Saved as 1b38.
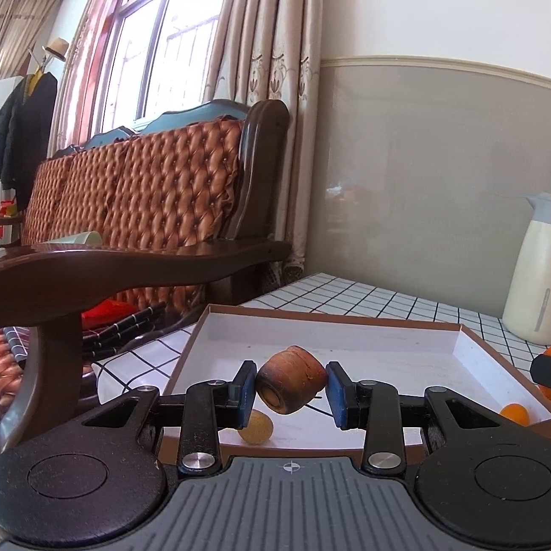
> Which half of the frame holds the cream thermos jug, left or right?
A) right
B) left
A)
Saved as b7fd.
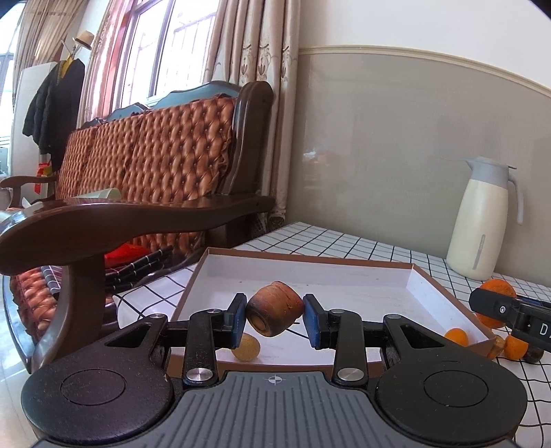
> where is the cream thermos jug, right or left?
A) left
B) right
B)
